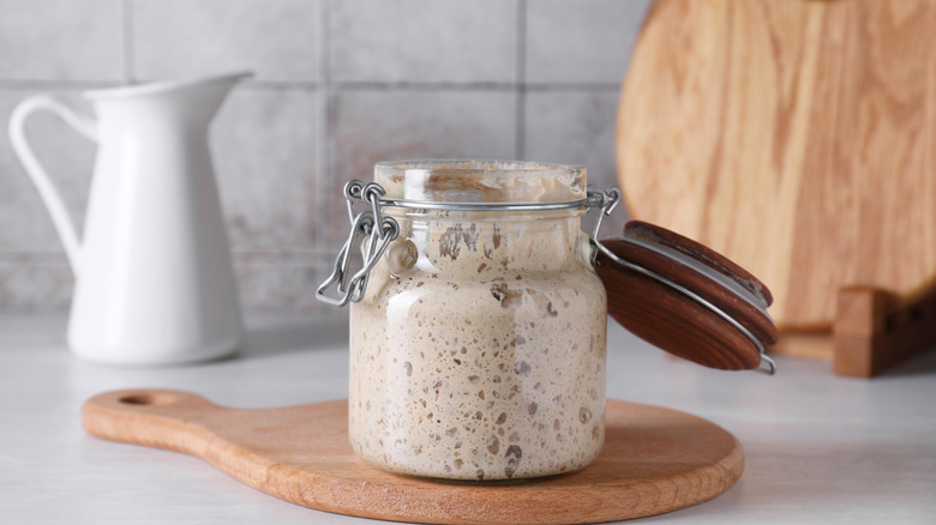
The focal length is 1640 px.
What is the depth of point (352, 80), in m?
1.085
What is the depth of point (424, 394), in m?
0.618
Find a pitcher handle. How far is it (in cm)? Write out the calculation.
Location: (39, 169)
Edges: (36, 95), (75, 272)
Apparent span = √((75 - 36)² + (272 - 95)²) = 181 px
Actual span ≈ 10.5 cm
Distance from the camera = focal length · actual span / apparent span = 1640 · 10.5 / 181 = 95.1 cm
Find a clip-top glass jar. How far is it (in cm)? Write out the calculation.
Location: (475, 319)
Edges: (463, 161), (487, 477)
Apparent span = √((487 - 463)² + (477 - 161)²) = 317 px
Actual span ≈ 12.1 cm
Distance from the camera = focal length · actual span / apparent span = 1640 · 12.1 / 317 = 62.6 cm
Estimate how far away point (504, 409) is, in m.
0.614
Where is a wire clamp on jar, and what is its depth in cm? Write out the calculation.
Location: (390, 230)
Edges: (342, 247), (616, 189)
Apparent span = √((616 - 342)² + (247 - 189)²) = 280 px
Actual span ≈ 10.9 cm
Distance from the camera = focal length · actual span / apparent span = 1640 · 10.9 / 280 = 63.8 cm
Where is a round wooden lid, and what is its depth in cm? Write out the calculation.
Location: (687, 297)
Edges: (598, 245), (773, 364)
Apparent span = √((773 - 598)² + (364 - 245)²) = 212 px
Actual span ≈ 8.6 cm
Distance from the camera = focal length · actual span / apparent span = 1640 · 8.6 / 212 = 66.5 cm
